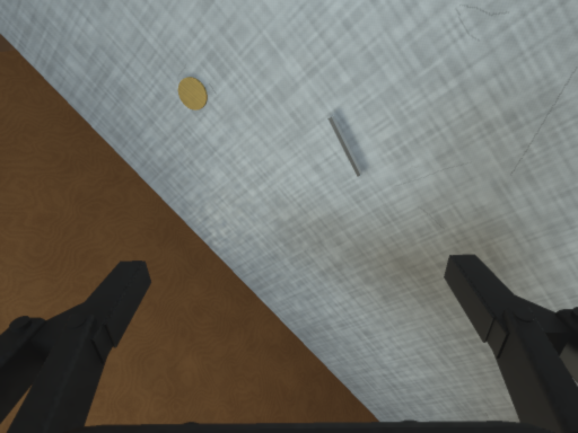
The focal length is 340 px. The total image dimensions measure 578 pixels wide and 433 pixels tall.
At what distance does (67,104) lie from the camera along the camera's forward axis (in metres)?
0.552

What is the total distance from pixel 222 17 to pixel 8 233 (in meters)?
0.393

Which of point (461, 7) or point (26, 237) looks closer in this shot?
point (461, 7)

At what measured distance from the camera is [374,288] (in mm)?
289

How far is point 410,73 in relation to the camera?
0.196 m

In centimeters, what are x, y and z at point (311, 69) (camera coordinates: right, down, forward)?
(1.4, -9.2, 21.1)

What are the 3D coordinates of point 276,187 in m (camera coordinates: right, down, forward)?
(-0.010, -0.023, 0.265)

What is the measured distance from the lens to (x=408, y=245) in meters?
0.257

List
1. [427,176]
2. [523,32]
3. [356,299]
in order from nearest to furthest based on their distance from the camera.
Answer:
[523,32] < [427,176] < [356,299]

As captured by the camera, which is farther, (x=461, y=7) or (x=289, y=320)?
(x=289, y=320)

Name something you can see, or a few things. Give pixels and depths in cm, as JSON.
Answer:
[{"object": "coin", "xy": [192, 93], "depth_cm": 24.1}]

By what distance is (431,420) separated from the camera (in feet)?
1.188

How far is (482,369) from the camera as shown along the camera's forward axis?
30.1 centimetres

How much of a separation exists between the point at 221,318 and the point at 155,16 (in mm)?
477

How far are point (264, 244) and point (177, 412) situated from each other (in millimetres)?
322

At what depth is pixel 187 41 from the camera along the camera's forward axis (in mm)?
225

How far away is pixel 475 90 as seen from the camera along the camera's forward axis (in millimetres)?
190

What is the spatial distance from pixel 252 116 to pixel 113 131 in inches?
5.11
